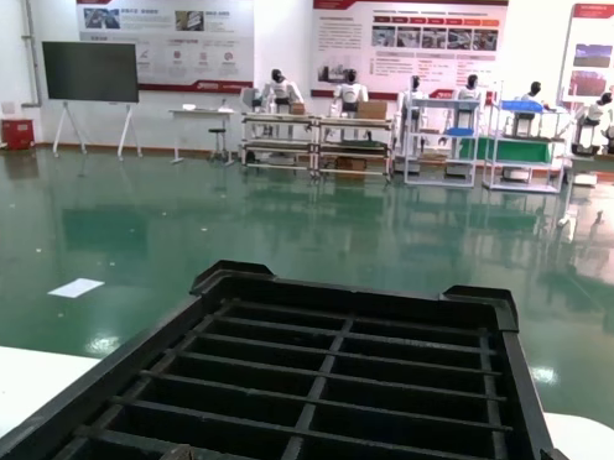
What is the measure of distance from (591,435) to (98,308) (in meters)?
2.445

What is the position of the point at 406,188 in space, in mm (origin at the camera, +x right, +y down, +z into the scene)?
(1153, -477, 5576)

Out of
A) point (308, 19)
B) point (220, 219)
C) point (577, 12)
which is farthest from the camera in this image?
point (308, 19)

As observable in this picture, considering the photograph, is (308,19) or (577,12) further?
(308,19)

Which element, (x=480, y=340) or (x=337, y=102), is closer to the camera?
(x=480, y=340)

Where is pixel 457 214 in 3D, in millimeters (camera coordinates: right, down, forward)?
(1419, -146, 4513)

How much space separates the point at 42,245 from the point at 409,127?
13.622ft

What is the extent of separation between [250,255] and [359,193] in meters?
2.296

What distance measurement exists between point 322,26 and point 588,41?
317.8cm

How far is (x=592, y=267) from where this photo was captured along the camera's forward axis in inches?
127.86

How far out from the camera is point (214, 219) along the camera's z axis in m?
4.173

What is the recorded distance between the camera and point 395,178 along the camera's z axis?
6.029 m

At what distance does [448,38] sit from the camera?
19.523ft

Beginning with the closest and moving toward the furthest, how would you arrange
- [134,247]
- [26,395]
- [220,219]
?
[26,395]
[134,247]
[220,219]

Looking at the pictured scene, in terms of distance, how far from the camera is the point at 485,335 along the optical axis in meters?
0.480

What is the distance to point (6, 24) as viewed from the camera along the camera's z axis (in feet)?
22.090

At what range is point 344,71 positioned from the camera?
630.3 cm

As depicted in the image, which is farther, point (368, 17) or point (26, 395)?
point (368, 17)

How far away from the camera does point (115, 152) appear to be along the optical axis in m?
7.250

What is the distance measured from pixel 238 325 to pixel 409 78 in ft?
20.141

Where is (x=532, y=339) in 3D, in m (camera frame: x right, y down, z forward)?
(1.092, 0.529, 2.258)

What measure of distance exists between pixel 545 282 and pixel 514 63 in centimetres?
379.6

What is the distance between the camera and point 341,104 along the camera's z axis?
5.988 meters
